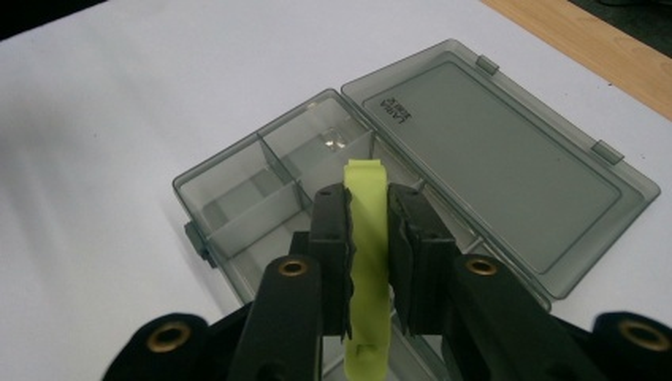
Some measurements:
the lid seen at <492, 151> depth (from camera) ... 265 mm.
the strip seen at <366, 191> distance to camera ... 93 mm.
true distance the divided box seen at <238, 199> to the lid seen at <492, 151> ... 197 mm.
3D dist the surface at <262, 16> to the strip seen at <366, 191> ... 329 mm.
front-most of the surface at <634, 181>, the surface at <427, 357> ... The surface at <427, 357>.
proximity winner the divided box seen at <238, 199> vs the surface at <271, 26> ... The divided box seen at <238, 199>.
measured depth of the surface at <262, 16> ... 355 mm.
